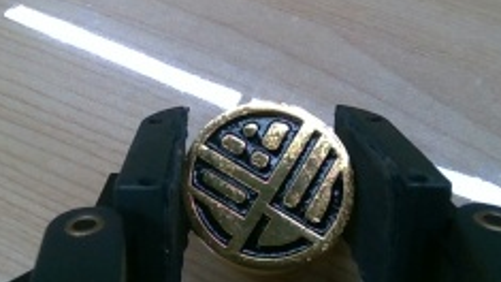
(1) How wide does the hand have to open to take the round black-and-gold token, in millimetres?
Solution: Approx. 30 millimeters
